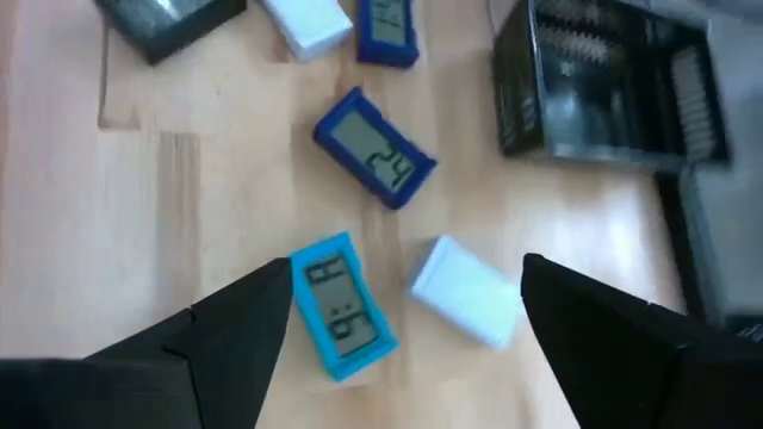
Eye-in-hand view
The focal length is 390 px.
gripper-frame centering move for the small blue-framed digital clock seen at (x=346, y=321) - left 2.7 cm, then down 5.8 cm
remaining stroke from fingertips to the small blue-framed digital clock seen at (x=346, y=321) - 6.0 cm
